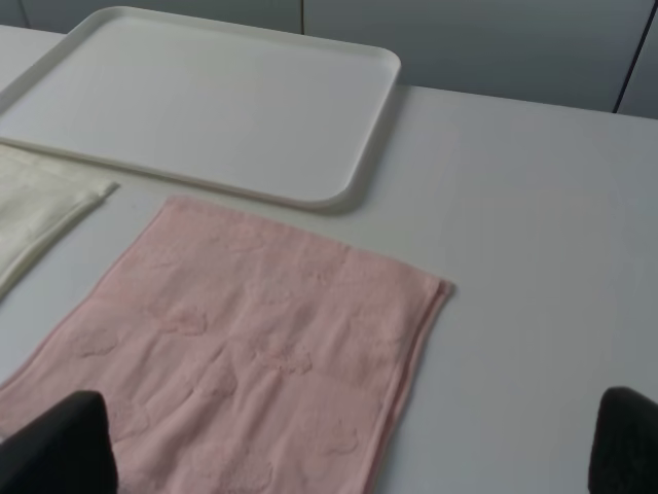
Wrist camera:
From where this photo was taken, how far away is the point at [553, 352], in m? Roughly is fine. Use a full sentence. The point at [553, 352] appears at a camera distance of 0.44 meters.
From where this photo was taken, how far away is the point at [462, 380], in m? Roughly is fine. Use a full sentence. The point at [462, 380] appears at a camera distance of 0.42 meters.
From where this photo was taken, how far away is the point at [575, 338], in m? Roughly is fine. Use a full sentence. The point at [575, 338] appears at a camera distance of 0.45 meters.
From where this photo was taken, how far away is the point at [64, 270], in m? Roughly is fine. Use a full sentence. The point at [64, 270] appears at a camera distance of 0.49 meters.
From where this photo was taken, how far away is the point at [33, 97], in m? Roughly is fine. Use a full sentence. The point at [33, 97] appears at a camera distance of 0.66 meters.
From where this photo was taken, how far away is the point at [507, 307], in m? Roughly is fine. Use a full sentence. The point at [507, 307] appears at a camera distance of 0.47 meters.
